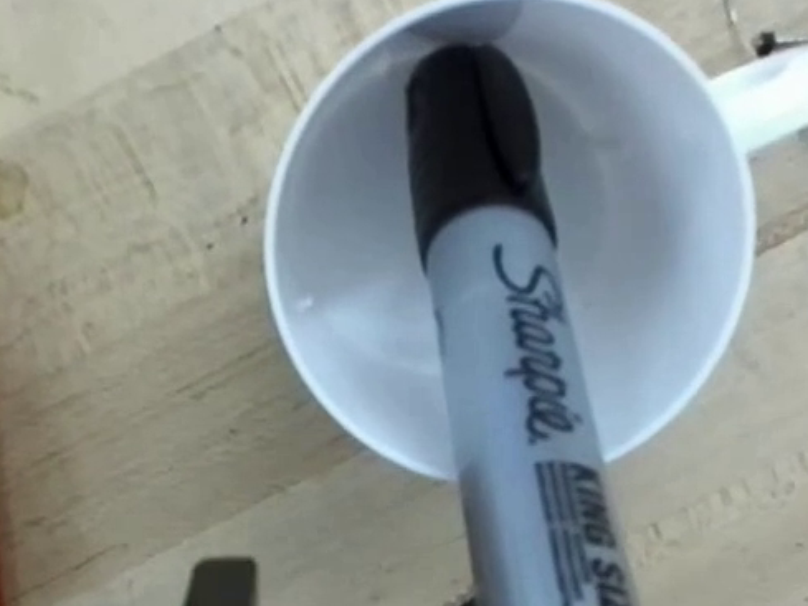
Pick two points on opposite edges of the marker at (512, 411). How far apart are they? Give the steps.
Actual size: about 2.0 cm
Edges: (448, 422), (588, 399)
Apparent size = sqrt((588 - 448)^2 + (422 - 399)^2) = 142 px
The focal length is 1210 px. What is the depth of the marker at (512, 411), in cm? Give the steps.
Depth = focal length * actual size / apparent size = 1210 * 2.0 / 142 = 17.0 cm
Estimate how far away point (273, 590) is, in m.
0.278
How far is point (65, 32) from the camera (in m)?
0.243
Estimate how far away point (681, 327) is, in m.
0.190
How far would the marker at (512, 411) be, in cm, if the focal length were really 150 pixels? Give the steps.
Depth = focal length * actual size / apparent size = 150 * 2.0 / 142 = 2.1 cm
